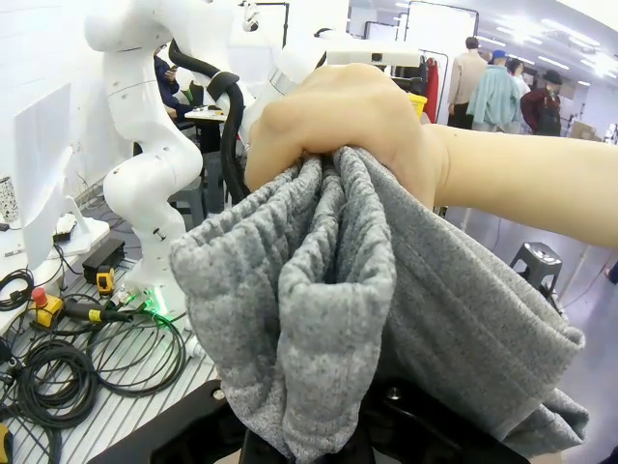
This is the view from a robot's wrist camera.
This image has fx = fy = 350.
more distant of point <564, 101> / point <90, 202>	Point <564, 101>
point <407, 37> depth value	3.95 metres
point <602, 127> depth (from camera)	4.34 metres
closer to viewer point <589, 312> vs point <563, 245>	Point <589, 312>
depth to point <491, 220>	3.22 metres
